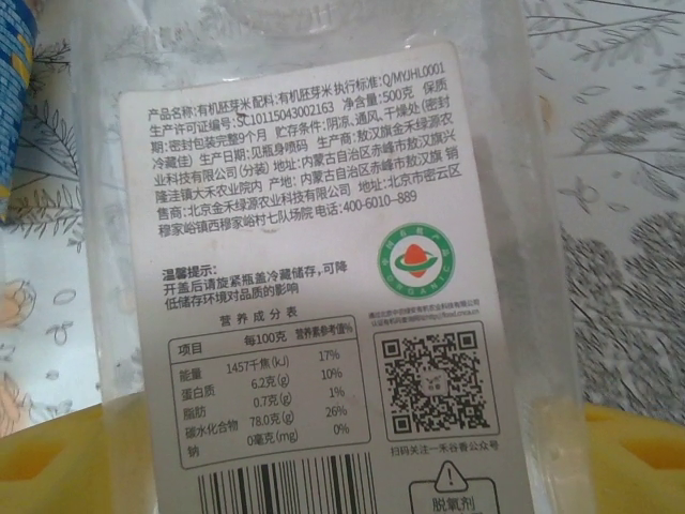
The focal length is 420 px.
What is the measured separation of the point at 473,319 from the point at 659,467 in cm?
3.8

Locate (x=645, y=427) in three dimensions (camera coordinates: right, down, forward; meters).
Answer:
(0.053, 0.030, 0.072)

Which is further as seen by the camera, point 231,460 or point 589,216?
point 589,216

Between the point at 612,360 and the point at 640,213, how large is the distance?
0.05 meters

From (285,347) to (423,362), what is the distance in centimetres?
2.2

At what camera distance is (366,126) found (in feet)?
0.24

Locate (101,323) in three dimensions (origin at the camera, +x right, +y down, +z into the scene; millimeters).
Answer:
(-87, 24, 147)

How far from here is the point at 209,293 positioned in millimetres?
70

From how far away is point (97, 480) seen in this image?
0.214 ft

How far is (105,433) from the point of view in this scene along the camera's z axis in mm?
74

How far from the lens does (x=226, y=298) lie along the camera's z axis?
69 mm

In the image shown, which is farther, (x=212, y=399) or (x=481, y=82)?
(x=481, y=82)

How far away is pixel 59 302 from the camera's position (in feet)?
0.49

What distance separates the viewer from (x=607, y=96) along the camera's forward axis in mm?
151

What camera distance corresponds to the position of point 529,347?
5.41 inches

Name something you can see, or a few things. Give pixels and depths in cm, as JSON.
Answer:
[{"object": "label", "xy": [305, 269], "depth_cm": 7.0}]
